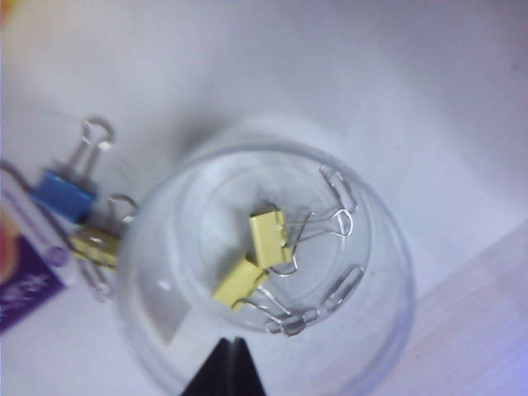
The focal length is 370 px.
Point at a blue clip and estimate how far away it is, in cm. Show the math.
Pixel: (68, 190)
Opposite edges: (53, 211), (110, 128)
Size in pixels = sqrt((110 - 53)**2 + (211 - 128)**2) = 101 px
Real size ~ 4.8 cm
Distance = focal length * real size / size in pixels = 370 * 4.8 / 101 = 17.6 cm
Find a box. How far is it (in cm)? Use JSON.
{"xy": [272, 272], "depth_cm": 18.8}
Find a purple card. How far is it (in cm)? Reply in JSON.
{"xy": [24, 272], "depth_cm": 19.0}
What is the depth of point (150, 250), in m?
0.189
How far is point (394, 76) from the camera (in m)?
0.168
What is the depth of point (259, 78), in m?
0.171
